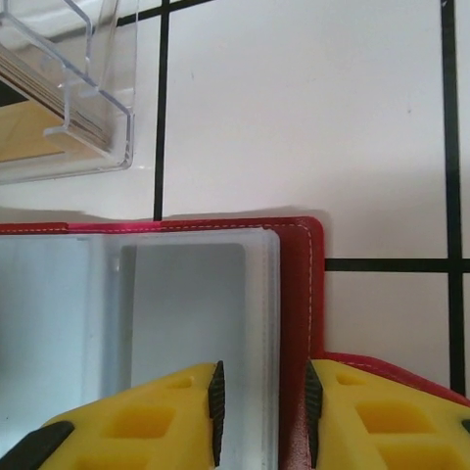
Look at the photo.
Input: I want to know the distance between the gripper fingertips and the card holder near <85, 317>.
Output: 3.1 inches
